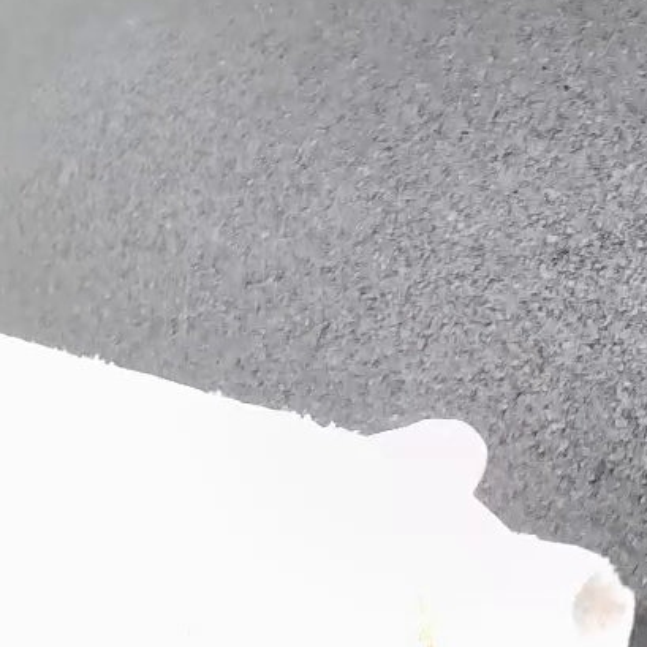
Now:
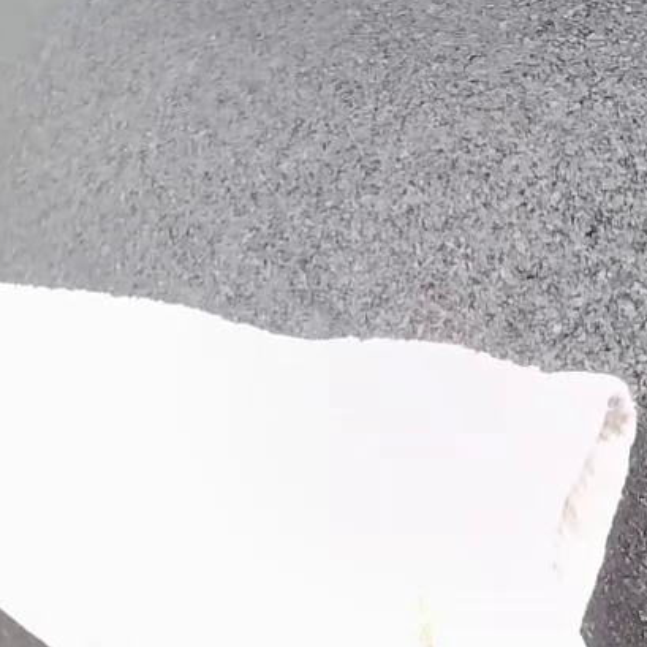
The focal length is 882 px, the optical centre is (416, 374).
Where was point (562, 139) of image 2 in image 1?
[572, 385]
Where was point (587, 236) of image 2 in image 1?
[590, 486]
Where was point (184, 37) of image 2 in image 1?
[207, 196]
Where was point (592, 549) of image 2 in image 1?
out of view
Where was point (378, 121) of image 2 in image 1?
[403, 338]
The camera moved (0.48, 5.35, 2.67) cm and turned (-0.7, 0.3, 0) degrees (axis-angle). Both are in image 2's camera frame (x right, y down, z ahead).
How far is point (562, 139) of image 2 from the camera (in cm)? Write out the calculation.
Match in image 1: (572, 385)
Lens distortion: too large to triangulate
Estimated depth ≈ 19.1 cm
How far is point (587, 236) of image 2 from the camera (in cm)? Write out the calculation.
Match in image 1: (590, 486)
Lens distortion: small
With the camera's turn undone = (590, 486) rotated by (0.7, -0.3, 0) degrees = (585, 475)
Shift in y = 475 − 236 = 239 px
Pixels from centre = 475 − 374 = 101 px
Depth = (focal length × move down − pixels from centre × move ahead) ÷ shift = (882 × 5.35 − 101 × 2.67) ÷ 239 = (4718.7 − 269.67) ÷ 239 = 4449.03 ÷ 239 = 18.6 cm
